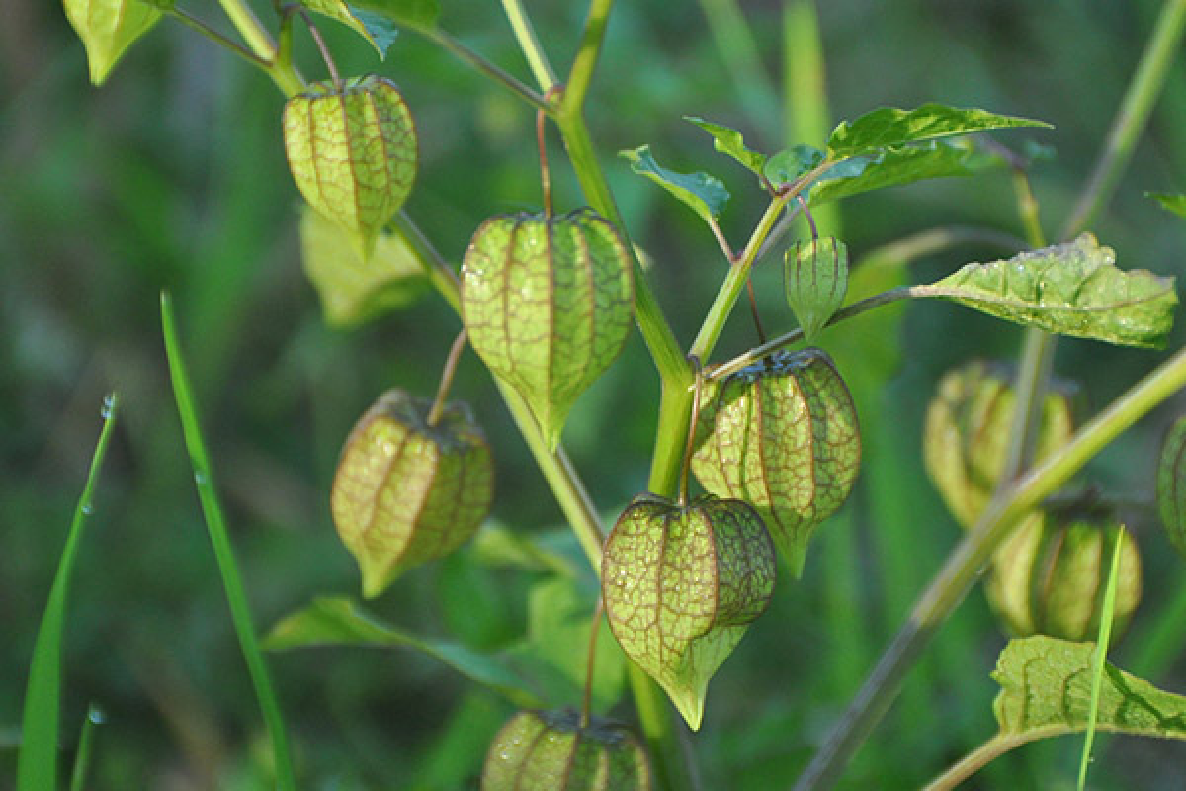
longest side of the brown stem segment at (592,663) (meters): 0.020
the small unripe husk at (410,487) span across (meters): 0.024
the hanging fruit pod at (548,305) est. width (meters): 0.022
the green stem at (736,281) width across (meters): 0.003
